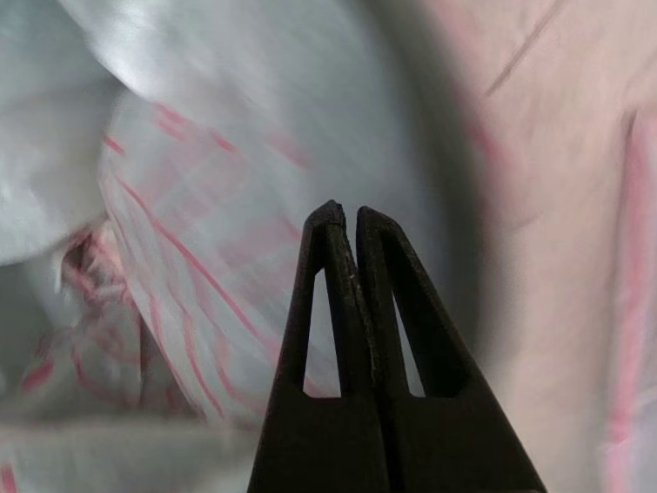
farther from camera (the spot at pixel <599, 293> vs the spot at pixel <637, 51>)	spot at pixel <599, 293>
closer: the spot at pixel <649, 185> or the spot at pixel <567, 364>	spot at pixel <649, 185>
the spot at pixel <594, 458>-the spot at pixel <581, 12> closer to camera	spot at pixel <581, 12>
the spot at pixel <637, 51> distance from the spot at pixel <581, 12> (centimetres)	4
